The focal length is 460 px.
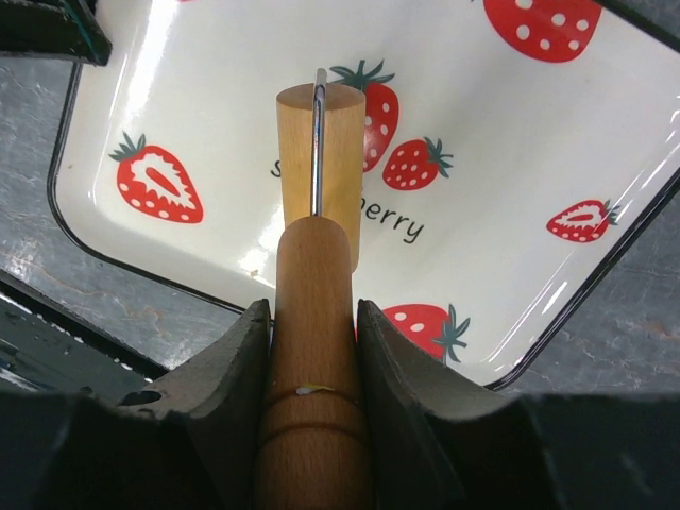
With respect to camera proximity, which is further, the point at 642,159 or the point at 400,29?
the point at 642,159

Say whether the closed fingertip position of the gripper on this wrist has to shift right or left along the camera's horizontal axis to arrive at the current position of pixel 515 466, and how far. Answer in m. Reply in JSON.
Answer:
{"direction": "right", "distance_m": 0.021}

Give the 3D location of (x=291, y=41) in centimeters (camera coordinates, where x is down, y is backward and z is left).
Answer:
(-12.1, -25.9, 2.8)

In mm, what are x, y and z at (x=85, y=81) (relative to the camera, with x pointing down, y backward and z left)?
(-101, -258, 148)

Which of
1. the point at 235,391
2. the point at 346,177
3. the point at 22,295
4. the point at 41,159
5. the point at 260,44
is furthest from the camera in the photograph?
the point at 22,295

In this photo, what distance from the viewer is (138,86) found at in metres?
0.264

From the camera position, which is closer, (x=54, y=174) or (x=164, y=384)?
(x=164, y=384)

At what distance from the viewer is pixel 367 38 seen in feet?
0.854

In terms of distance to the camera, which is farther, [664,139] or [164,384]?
[664,139]

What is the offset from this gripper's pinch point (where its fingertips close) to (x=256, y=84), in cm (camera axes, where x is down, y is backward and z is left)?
(-11.8, -11.9, 4.1)

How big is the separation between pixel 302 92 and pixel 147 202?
14.6cm

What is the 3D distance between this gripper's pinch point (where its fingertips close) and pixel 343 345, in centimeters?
2.5

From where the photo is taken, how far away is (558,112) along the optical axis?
28.3 centimetres

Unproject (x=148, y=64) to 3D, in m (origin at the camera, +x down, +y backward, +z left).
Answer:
(-0.110, -0.259, 0.111)

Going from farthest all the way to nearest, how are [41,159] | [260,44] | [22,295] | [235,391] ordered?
[22,295] → [41,159] → [260,44] → [235,391]

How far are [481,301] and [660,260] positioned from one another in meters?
0.129

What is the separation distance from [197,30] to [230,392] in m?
0.240

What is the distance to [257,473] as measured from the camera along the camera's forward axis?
0.095 metres

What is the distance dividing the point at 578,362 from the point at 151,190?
34.9 cm

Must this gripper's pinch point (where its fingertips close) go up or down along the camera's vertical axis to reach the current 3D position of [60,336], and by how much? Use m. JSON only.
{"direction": "down", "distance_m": 0.045}

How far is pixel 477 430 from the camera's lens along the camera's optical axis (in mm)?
42

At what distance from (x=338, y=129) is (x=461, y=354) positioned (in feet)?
0.754

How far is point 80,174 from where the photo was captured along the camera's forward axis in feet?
0.924

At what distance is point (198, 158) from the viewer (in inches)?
11.23

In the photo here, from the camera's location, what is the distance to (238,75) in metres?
0.265

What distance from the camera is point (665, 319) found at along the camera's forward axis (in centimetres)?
35.9

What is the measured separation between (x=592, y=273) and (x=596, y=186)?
0.063m
